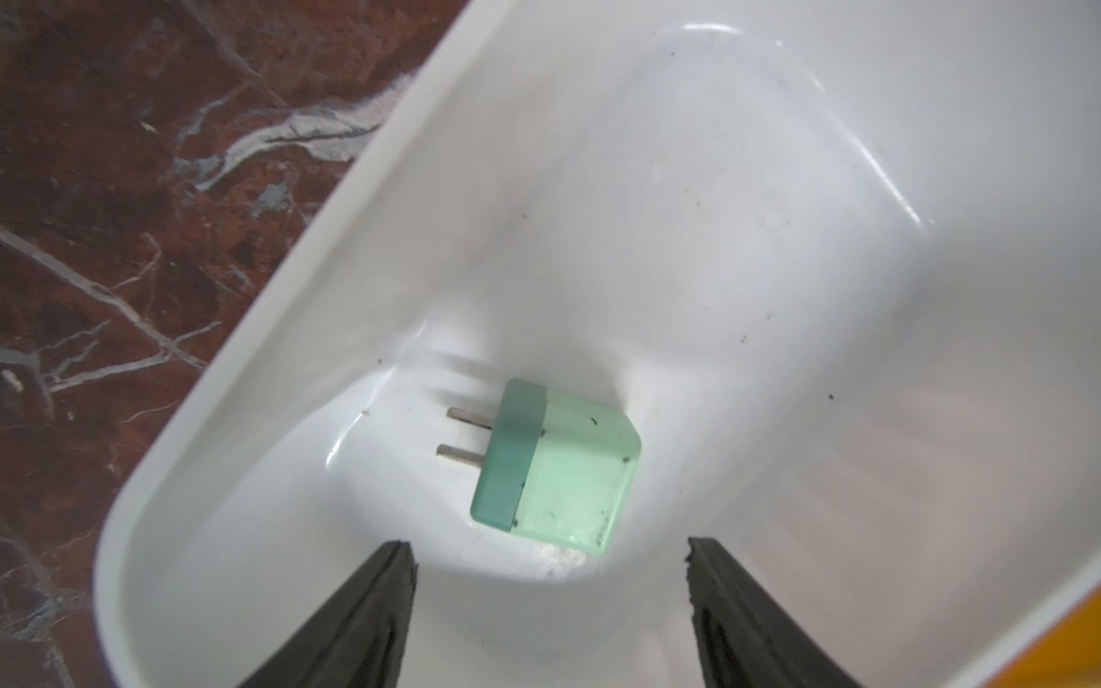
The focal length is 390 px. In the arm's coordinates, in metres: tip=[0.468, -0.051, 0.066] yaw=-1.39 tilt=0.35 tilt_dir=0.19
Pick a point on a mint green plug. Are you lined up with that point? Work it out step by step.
Mint green plug: pixel (559, 464)
Spot straight below the gripper: (549, 509)
Gap right in the picture ~ 0.004 m
Gap up in the picture ~ 0.014 m
Picture right, in the arm's axes = (cos(yaw), sin(yaw)) = (cos(-1.39), sin(-1.39)) = (0.180, -0.984)
Picture up, in the arm's axes = (-sin(yaw), cos(yaw)) = (0.984, 0.180)
Move = gap right * picture right + gap up * picture up = 0.004 * (0.180, -0.984) + 0.014 * (0.984, 0.180) = (0.014, -0.001) m
Goal = tip + move = (0.468, -0.051) + (0.014, -0.001) = (0.482, -0.052) m
Length of the move = sqrt(0.014**2 + (-0.001)**2) = 0.014 m
Lined up (within 0.02 m)? 0.014 < 0.02, so yes
